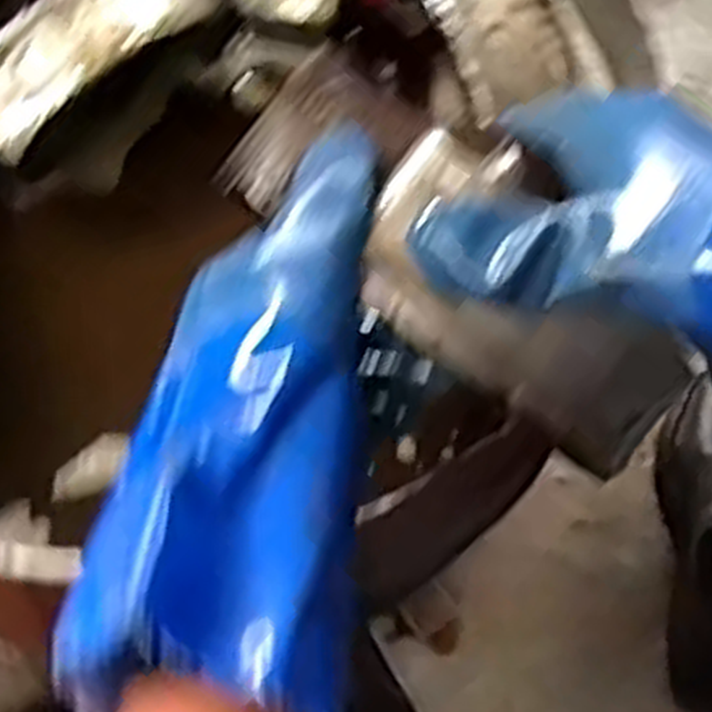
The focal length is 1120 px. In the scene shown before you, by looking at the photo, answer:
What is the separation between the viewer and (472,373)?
1.309 feet

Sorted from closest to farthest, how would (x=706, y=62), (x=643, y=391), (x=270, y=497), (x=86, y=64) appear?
(x=270, y=497) < (x=643, y=391) < (x=86, y=64) < (x=706, y=62)

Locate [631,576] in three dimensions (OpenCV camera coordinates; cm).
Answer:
(22.2, 17.8, 91.2)

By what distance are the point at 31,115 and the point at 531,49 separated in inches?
11.20

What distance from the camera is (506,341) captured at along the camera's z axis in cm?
39.4

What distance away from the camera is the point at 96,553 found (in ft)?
0.987

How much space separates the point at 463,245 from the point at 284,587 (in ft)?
0.424

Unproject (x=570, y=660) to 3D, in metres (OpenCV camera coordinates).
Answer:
(0.167, 0.238, 0.878)

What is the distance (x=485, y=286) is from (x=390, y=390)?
74 mm

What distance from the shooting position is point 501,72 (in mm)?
642

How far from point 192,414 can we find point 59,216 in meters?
0.369

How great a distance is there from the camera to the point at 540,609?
2.910 ft

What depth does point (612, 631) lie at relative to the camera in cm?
89.4

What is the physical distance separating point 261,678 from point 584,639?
638mm

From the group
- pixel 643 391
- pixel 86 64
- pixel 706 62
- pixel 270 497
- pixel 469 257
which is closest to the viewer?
pixel 270 497

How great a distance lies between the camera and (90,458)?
57.8 cm

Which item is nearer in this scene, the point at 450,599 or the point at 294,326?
the point at 294,326

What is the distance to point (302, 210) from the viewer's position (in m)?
0.376

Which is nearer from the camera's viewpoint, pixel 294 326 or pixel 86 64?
pixel 294 326

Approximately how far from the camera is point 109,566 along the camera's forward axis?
296 millimetres

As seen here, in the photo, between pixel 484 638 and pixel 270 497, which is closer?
pixel 270 497

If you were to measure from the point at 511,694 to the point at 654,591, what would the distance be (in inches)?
5.96

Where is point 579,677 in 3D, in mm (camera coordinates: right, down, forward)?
(174, 250, 874)
